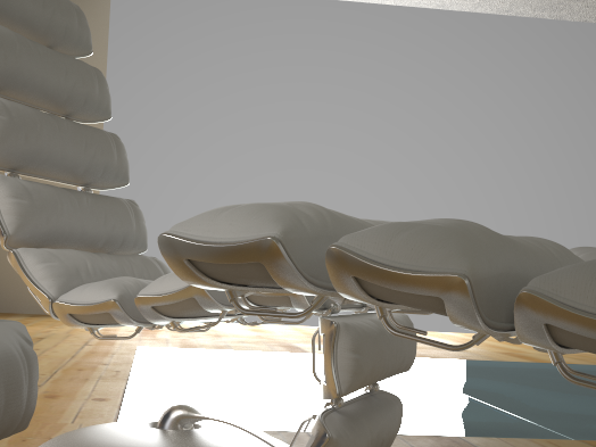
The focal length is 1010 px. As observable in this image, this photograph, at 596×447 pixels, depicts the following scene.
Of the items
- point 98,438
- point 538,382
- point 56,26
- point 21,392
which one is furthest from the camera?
point 538,382

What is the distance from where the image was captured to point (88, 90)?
218cm

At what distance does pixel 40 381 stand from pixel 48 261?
4.80ft

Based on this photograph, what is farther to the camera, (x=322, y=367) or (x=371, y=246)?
(x=322, y=367)

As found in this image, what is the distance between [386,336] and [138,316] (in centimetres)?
43

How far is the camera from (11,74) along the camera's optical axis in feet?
6.30

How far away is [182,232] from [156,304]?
0.80m

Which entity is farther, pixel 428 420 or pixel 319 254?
pixel 428 420

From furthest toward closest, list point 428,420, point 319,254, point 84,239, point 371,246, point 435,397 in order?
point 435,397
point 428,420
point 84,239
point 319,254
point 371,246

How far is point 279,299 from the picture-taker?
1.63 metres

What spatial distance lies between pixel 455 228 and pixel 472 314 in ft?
0.29

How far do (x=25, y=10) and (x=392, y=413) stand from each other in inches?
43.2

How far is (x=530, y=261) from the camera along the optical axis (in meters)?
0.95

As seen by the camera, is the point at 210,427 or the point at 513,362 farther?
the point at 513,362

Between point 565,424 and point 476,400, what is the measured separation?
1.59 ft

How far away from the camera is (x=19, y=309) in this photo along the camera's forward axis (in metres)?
7.18

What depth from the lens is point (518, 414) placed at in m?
2.89

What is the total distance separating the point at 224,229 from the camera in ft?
2.85

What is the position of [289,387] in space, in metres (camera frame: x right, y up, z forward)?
(-0.03, -0.54, 3.30)

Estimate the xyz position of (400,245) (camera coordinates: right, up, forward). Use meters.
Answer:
(0.08, -0.02, 0.80)

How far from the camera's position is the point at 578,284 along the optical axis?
0.73 metres

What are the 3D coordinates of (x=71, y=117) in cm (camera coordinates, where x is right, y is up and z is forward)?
(-50, 23, 222)

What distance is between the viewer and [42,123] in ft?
6.29
